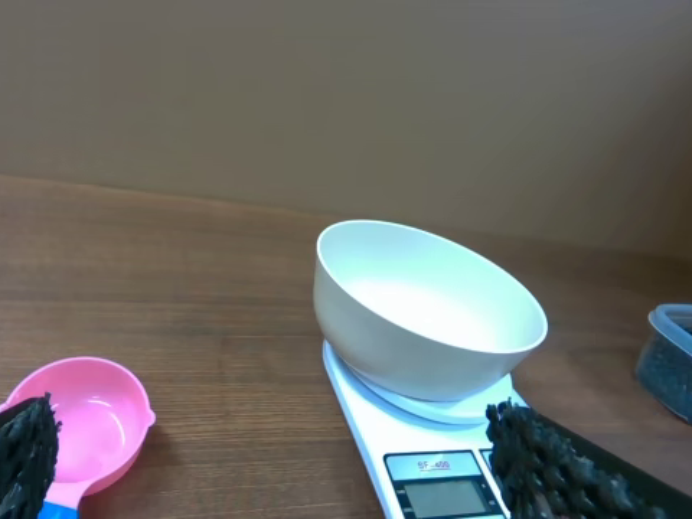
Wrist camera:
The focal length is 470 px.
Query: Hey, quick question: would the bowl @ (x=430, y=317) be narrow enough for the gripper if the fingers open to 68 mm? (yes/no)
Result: No
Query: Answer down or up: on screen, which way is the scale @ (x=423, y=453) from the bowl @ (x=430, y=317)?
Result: Down
